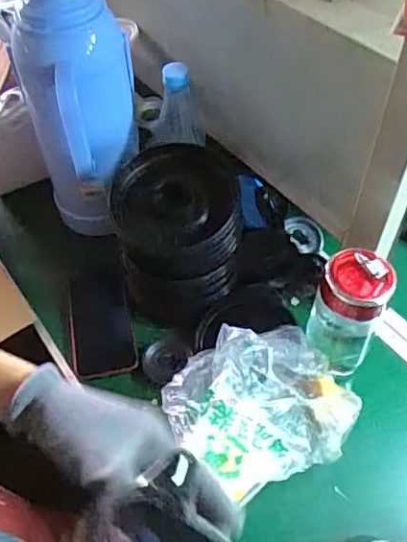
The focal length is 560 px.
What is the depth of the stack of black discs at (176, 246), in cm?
65.4
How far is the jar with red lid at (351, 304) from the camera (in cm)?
58.5
